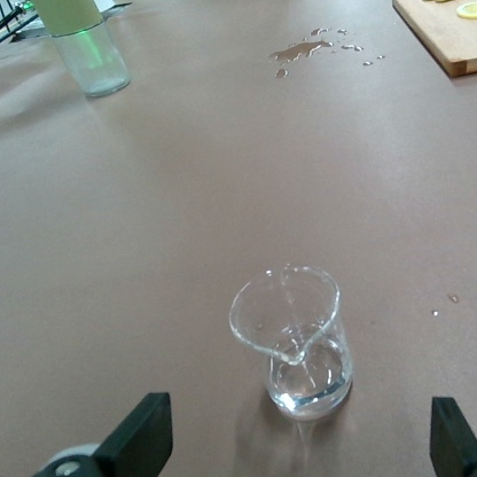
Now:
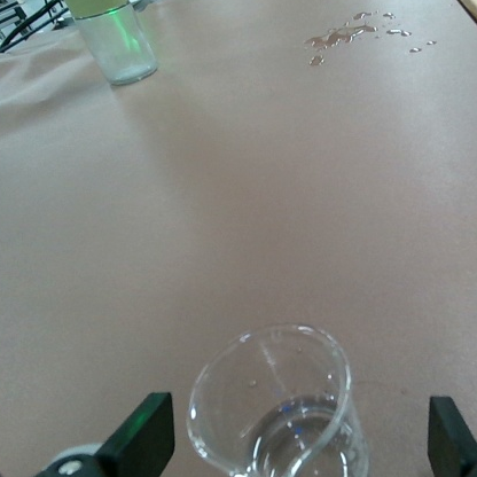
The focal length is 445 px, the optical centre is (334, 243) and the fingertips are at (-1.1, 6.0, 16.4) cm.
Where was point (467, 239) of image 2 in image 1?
[415, 214]
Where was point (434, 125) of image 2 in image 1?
[386, 127]
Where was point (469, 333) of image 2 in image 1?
[418, 279]
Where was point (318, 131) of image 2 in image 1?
[288, 134]
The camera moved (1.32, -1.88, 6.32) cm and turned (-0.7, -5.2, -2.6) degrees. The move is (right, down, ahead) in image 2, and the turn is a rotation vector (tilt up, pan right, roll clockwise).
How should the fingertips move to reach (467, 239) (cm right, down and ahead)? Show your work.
In image 1: (415, 214)
Lens distortion: small
Corrected for the turn = (415, 214) rotated by (0.7, 5.2, 2.6) degrees = (459, 213)
Disparity in y = 213 - 239 = -26 px
Pixels from centre = 213 - 243 = -30 px
Depth = (focal length × move down - pixels from centre × move ahead) / disparity = (445 × (-1.88) - (-30) × 6.32) / (-26) = (-836.6 - (-189.6)) / (-26) = -647 / (-26) = 24.9 cm
Right of the camera = (x - centre x) × depth / focal length = (467 - 334) × 24.9 / 445 = 7.4 cm
Down from the camera = (y - centre y) × depth / focal length = (239 - 243) × 24.9 / 445 = -0.2 cm
Offset = (right, down, depth) - fingertips = (7.4, -0.2, 24.9) - (-1.1, 6.0, 16.4) = (8.5, -6.2, 8.5) cm
Is that point where the fingertips would close? no
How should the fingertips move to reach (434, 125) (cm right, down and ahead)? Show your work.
In image 1: (386, 127)
Lens distortion: small
Corrected for the turn = (386, 127) rotated by (0.7, 5.2, 2.6) degrees = (433, 123)
Disparity in y = 123 - 125 = -2 px, too small to triangulate
Estimated depth ≈ 34.0 cm
Right of the camera = (x - centre x) × depth / focal length = (434 - 334) × 34.0 / 445 = 7.6 cm
Down from the camera = (y - centre y) × depth / focal length = (125 - 243) × 34.0 / 445 = -9.0 cm
Offset = (right, down, depth) - fingertips = (7.6, -9.0, 34.0) - (-1.1, 6.0, 16.4) = (8.7, -15.0, 17.6) cm
Is that point where the fingertips would close? no
